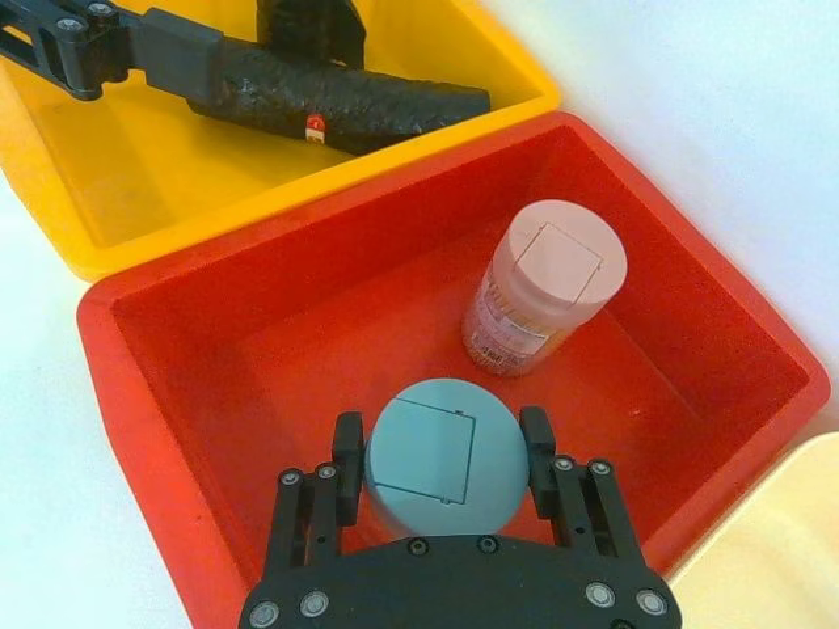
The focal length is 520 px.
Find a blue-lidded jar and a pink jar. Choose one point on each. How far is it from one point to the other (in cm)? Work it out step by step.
Blue-lidded jar: at (439, 452), depth ~ 15.3 cm
Pink jar: at (542, 288), depth ~ 19.1 cm
Difference in the image plane ~ 6.4 cm
Depth difference = 19.1 - 15.3 = 3.8 cm
Total distance = sqrt(difference in the image plane**2 + depth difference**2) = sqrt(6.4**2 + 3.8**2) = 7.4 cm
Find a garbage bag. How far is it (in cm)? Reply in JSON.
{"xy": [342, 97], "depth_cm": 27.9}
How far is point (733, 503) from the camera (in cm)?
17.5
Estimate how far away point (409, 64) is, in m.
0.339
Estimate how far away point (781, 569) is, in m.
0.238
